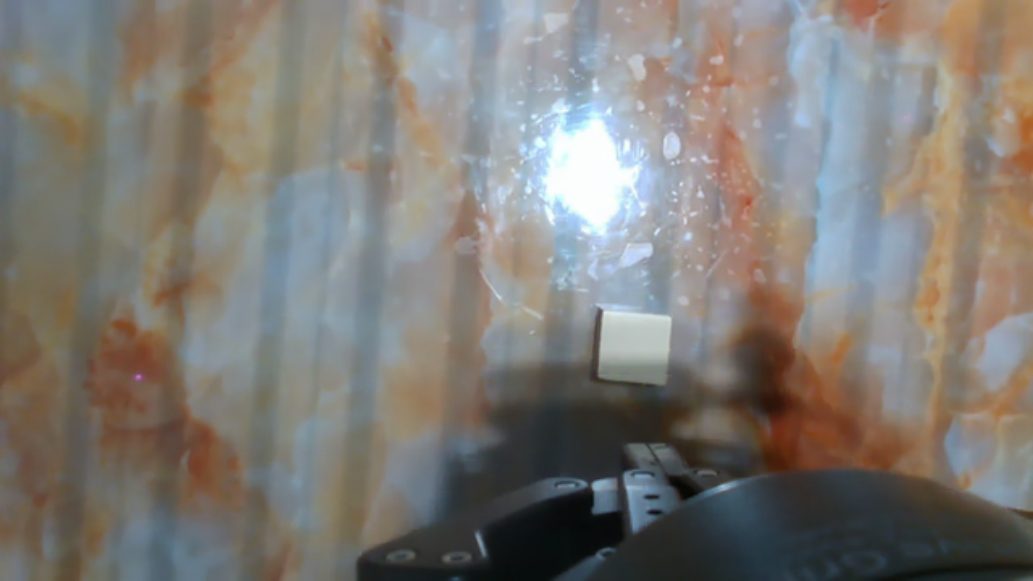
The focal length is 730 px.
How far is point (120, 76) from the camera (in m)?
0.346
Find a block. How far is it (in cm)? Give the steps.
Position in the image: (631, 346)
Opposite edges: (628, 382), (633, 311)
Size in pixels = √((633 − 628)² + (382 − 311)²) = 71 px
Actual size ≈ 3.0 cm
Depth = focal length × actual size ÷ size in pixels = 730 × 3.0 ÷ 71 = 30.8 cm
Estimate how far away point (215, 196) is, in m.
0.347
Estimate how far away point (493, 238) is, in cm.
34.2
